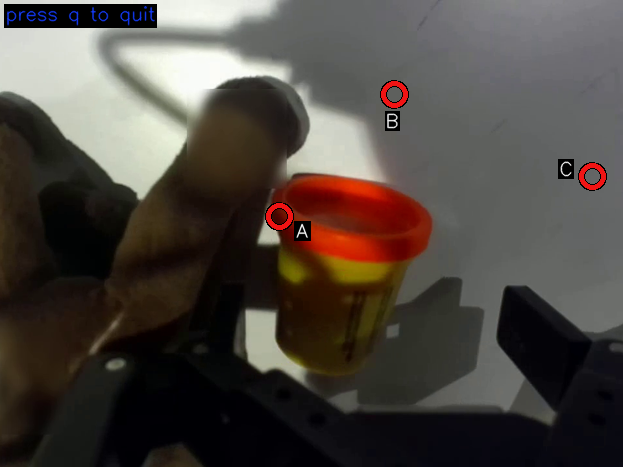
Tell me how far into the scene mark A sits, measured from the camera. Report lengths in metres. The estimated depth of mark A from the camera is 0.15 m.
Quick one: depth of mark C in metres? The camera's distance to mark C comes out to 0.18 m.
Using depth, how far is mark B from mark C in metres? The direct distance between mark B and mark C works out to 0.08 m.
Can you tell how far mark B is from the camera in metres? Mark B sits 0.17 m from the camera.
